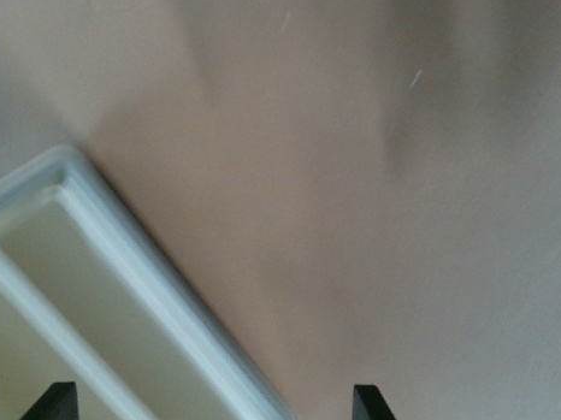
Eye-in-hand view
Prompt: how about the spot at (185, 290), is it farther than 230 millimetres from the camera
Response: Yep

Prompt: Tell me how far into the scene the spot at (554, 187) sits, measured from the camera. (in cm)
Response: 18.7 centimetres

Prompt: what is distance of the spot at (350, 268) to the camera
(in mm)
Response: 261 millimetres

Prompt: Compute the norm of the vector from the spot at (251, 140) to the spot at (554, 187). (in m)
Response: 0.137 metres

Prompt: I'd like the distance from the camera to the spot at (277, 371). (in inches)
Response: 14.0 inches

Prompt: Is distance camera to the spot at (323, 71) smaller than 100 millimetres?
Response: Nope

